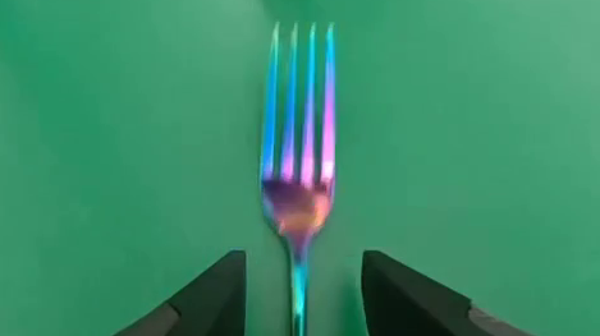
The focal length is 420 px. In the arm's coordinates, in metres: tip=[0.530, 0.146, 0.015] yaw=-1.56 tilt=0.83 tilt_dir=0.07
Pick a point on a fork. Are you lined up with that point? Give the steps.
Fork: pixel (297, 179)
Where the gripper would land, going straight down: (306, 268)
Offset right in the image ≈ -0.003 m
Offset up in the image ≈ 0.026 m
Image right, in the arm's axes = (cos(yaw), sin(yaw)) = (cos(-1.56), sin(-1.56)) = (0.011, -1.000)
Image up, in the arm's axes = (-sin(yaw), cos(yaw)) = (1.000, 0.011)
Move = offset right × image right + offset up × image up = -0.003 × (0.011, -1.000) + 0.026 × (1.000, 0.011) = (0.026, 0.003) m
Target = tip + move = (0.530, 0.146) + (0.026, 0.003) = (0.556, 0.149) m
Distance to move = √(0.026² + 0.003²) = 0.026 m
Lined up (within 0.02 m)? 0.026 ≥ 0.02, so no
